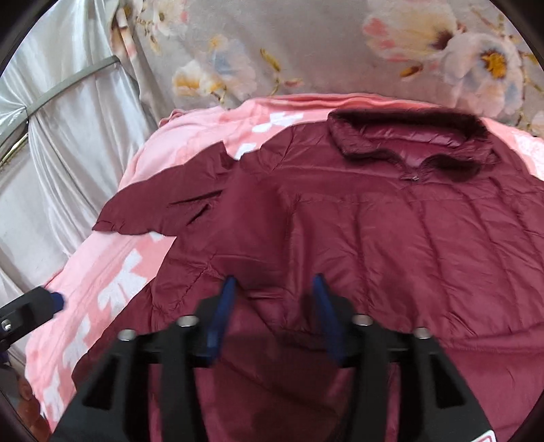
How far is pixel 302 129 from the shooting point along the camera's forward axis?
12.53 inches

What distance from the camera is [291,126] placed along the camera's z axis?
1.105 ft

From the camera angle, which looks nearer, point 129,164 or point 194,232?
point 194,232

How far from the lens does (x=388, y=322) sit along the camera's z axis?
0.376 feet

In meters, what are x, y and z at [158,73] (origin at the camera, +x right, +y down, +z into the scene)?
(-0.356, -0.477, 0.447)

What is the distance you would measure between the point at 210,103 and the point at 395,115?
0.515 meters

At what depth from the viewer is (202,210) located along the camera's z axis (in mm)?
271

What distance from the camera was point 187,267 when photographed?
0.208 metres

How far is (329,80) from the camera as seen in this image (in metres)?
0.350

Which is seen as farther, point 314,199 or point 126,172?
point 126,172

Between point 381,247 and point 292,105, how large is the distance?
0.410 meters

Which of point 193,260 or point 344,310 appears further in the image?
point 193,260

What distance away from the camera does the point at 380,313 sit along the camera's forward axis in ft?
0.397

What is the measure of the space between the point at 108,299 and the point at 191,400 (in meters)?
0.295

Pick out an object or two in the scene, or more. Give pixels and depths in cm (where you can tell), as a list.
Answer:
- pink blanket (112, 279): 25.7 cm
- grey floral sheet (289, 44)
- maroon padded jacket (374, 238): 16.5 cm

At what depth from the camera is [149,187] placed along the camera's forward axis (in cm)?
40.9

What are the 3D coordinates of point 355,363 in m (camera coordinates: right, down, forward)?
(0.030, 0.050, 0.061)

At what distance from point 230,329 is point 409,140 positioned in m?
0.302
